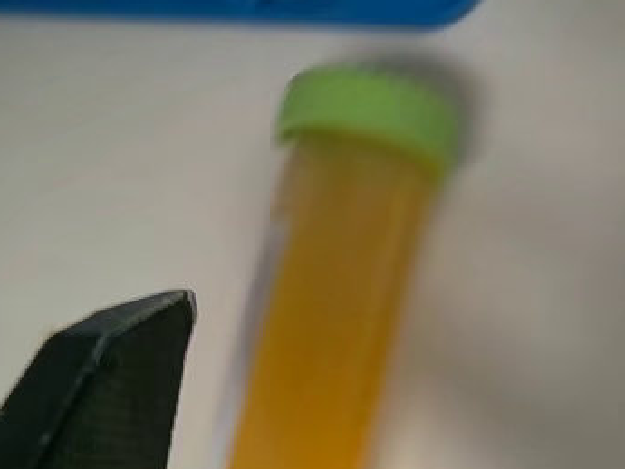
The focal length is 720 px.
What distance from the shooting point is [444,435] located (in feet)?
0.45

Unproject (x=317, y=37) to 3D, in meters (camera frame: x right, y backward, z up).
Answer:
(0.002, -0.169, 0.046)

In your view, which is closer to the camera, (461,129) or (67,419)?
(67,419)

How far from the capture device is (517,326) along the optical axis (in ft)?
0.45

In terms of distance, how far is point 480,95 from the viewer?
0.15 meters

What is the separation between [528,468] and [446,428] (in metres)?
0.02

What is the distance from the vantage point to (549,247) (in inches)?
5.45

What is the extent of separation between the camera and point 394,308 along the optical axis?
140 mm

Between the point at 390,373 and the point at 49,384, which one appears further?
the point at 390,373

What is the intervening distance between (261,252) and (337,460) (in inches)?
1.85

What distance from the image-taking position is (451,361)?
139 millimetres

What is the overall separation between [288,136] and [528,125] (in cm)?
5.0

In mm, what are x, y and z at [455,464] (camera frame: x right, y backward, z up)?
(27, -134, -44)

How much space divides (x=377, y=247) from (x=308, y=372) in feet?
0.09

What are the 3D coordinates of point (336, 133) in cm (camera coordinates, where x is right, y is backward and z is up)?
(0.5, -14.0, 2.0)

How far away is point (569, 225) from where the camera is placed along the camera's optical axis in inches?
5.46

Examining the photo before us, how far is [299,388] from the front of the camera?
0.13 metres

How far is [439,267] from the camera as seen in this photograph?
0.14m

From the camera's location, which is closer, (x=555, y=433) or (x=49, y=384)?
(x=49, y=384)

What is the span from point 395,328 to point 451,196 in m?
0.03
